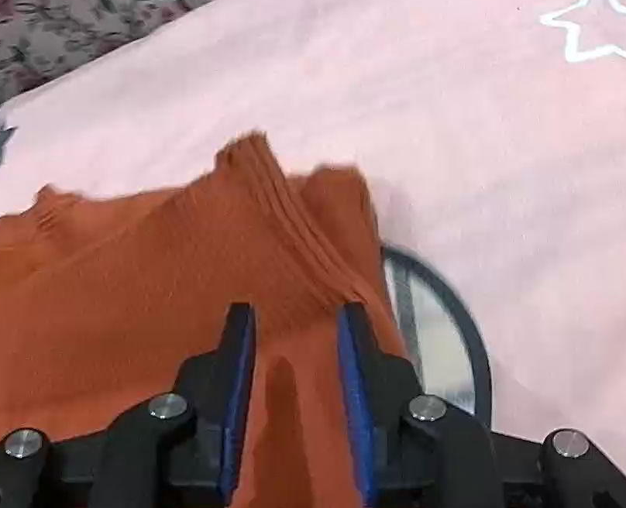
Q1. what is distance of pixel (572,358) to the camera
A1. approximately 120 mm

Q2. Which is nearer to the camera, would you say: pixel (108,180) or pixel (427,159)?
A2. pixel (427,159)

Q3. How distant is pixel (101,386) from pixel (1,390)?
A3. approximately 70 mm

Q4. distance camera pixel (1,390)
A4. approximately 186 mm

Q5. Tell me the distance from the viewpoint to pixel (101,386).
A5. approximately 168 mm

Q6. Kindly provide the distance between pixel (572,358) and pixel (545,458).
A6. approximately 56 mm

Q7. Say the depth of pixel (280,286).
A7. approximately 148 mm

